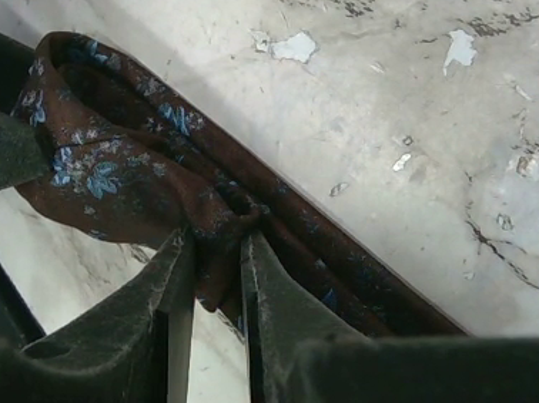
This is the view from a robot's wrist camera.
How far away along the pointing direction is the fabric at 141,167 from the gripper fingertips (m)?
0.008 m.
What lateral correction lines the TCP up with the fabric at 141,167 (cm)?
Left: 2.0 cm.
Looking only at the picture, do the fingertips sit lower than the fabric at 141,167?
Yes.
